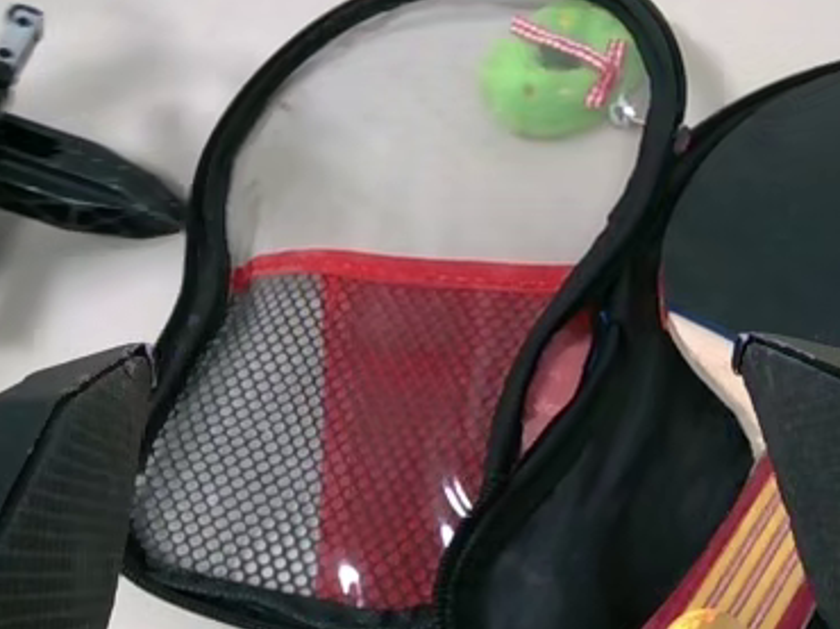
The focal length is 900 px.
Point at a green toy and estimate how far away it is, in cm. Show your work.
Position in the image: (566, 76)
Edges: (482, 83), (638, 55)
Apparent size = sqrt((638 - 482)^2 + (83 - 55)^2) = 158 px
Real size ≈ 5.7 cm
Depth = focal length * real size / apparent size = 900 * 5.7 / 158 = 32.5 cm
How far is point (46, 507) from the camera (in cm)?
7.3
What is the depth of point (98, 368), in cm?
9.2
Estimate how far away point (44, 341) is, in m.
0.310
